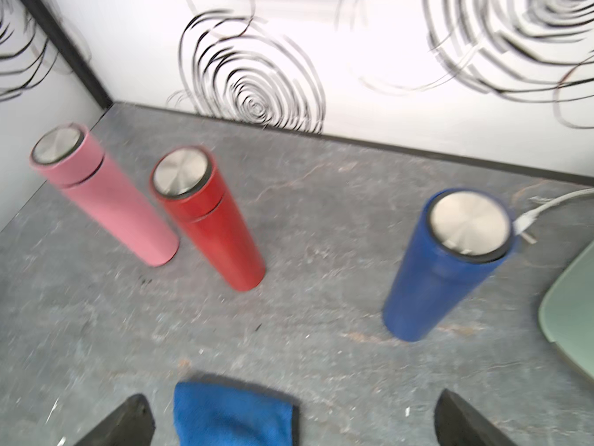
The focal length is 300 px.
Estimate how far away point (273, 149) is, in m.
0.583
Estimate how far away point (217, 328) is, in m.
0.427
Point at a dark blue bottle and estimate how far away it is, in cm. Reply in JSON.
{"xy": [463, 238], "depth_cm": 20.5}
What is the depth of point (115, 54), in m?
0.649
